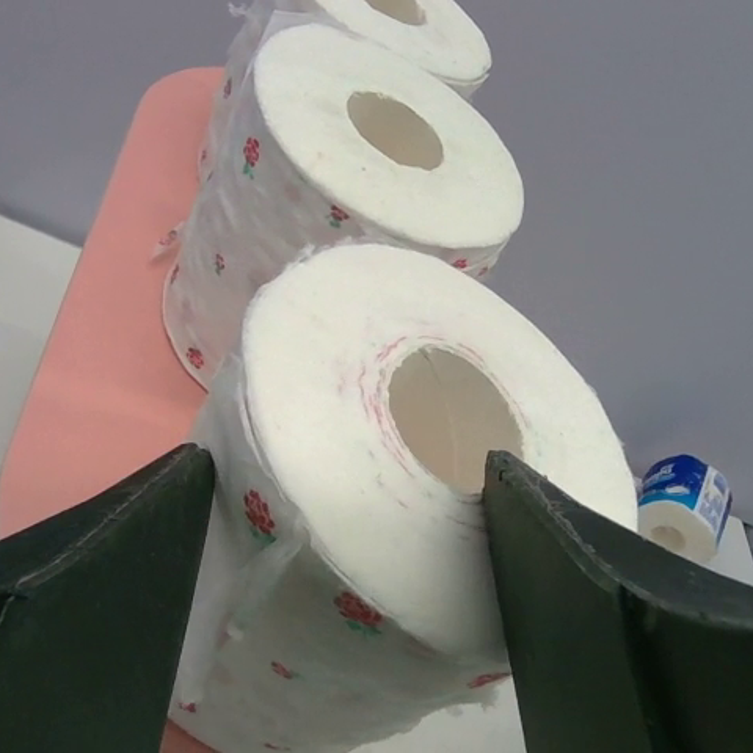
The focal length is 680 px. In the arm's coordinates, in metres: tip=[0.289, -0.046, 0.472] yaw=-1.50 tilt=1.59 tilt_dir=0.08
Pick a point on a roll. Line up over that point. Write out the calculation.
Roll: pixel (388, 377)
Where the gripper would land: (344, 462)
Error right in the picture ≈ 0.005 m
Error up in the picture ≈ 0.019 m
Picture right, in the arm's axes = (cos(yaw), sin(yaw)) = (cos(-1.50), sin(-1.50)) = (0.071, -0.997)
Picture up, in the arm's axes = (-sin(yaw), cos(yaw)) = (0.997, 0.071)
Move = error right · picture right + error up · picture up = 0.005 · (0.071, -0.997) + 0.019 · (0.997, 0.071) = (0.019, -0.004) m
New position = tip + move = (0.289, -0.046) + (0.019, -0.004) = (0.308, -0.050) m
Distance to move = √(0.019² + (-0.004)²) = 0.019 m
Already lined up (within 0.02 m)? 0.019 < 0.02, so yes
